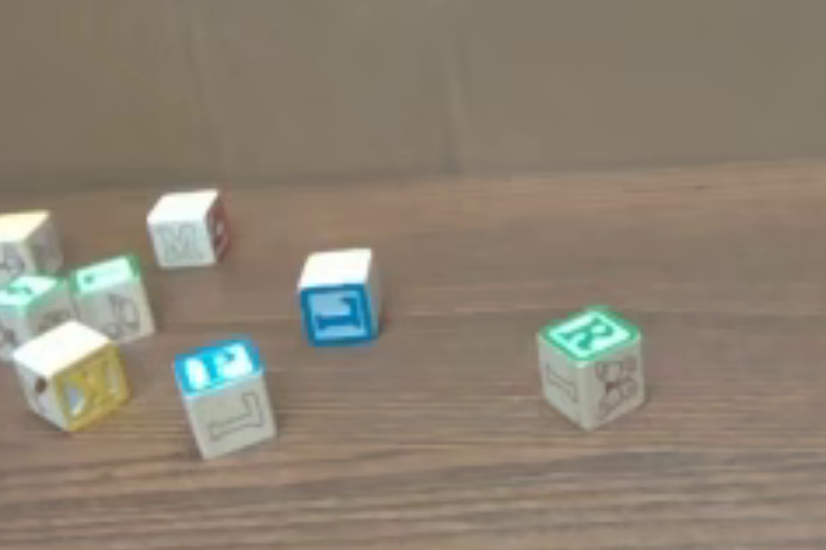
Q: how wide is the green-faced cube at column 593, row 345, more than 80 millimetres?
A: No
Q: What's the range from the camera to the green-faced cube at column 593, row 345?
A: 417 millimetres
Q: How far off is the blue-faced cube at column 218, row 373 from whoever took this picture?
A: 434 millimetres
